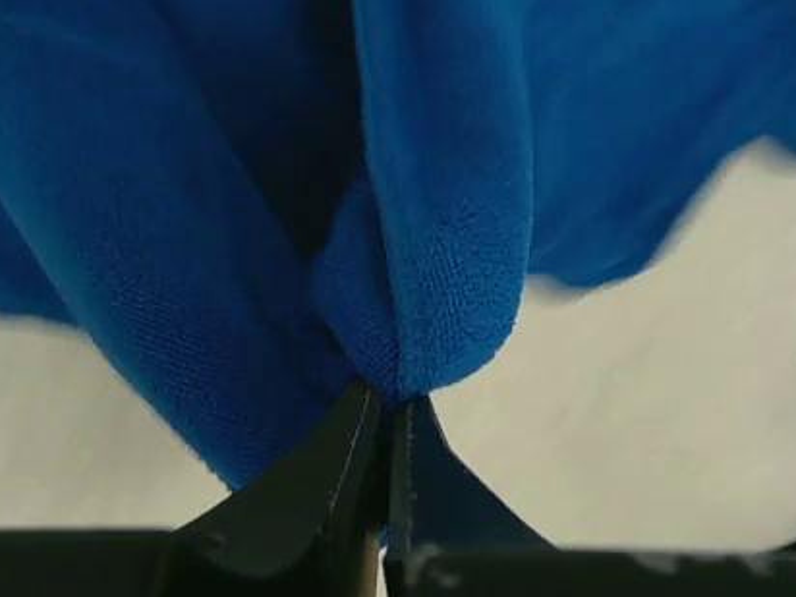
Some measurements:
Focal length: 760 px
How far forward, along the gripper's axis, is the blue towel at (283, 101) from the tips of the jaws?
3.4 in

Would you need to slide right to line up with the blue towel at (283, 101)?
No

